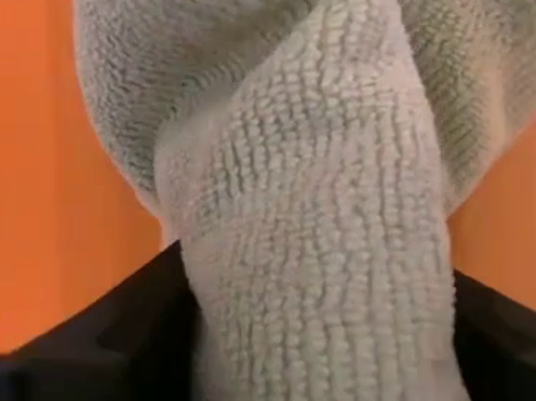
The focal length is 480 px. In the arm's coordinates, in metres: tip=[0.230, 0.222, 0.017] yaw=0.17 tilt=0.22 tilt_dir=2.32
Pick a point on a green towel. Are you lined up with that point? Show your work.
Green towel: pixel (320, 351)
Where the gripper would land: (300, 257)
Error right in the picture ≈ 0.004 m
Error up in the picture ≈ 0.005 m (measured parallel to the ground, though from here the point appears below the landing spot)
Picture right, in the arm's axes = (cos(yaw), sin(yaw)) = (cos(0.17), sin(0.17)) = (0.986, 0.169)
Picture up, in the arm's axes = (-sin(yaw), cos(yaw)) = (-0.169, 0.986)
Move = error right * picture right + error up * picture up = 0.004 * (0.986, 0.169) + 0.005 * (-0.169, 0.986) = (0.003, 0.006) m
New position = tip + move = (0.230, 0.222) + (0.003, 0.006) = (0.233, 0.228) m
Length of the move = sqrt(0.003^2 + 0.006^2) = 0.007 m
Lined up (within 0.02 m)? 0.007 < 0.02, so yes
